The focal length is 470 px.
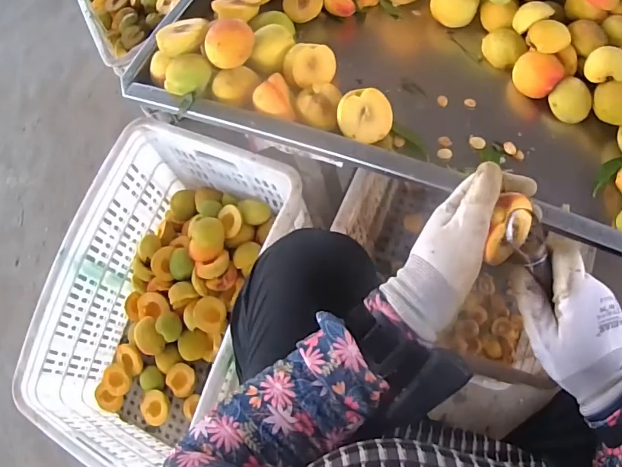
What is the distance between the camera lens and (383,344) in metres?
0.322

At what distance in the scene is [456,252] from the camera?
31.5 cm

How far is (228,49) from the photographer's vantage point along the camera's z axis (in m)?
0.513

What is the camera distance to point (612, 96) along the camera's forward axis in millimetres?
460

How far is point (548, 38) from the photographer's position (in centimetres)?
49.0

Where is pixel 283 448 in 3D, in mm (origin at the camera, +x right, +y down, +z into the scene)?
(-27, 153, 318)

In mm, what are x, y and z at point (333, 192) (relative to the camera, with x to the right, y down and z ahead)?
(34, -64, 730)

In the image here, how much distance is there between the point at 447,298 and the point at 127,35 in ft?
3.056

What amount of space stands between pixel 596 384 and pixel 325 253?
0.877ft

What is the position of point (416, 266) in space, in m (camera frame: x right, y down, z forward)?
(0.076, 0.024, 0.332)

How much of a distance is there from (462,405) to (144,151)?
0.729m

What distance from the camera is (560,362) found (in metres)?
0.300

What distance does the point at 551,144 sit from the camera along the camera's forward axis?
507mm

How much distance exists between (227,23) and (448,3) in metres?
0.282

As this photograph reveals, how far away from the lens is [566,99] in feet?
1.604

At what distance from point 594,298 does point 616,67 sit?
1.076 ft

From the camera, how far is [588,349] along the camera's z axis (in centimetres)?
28.9
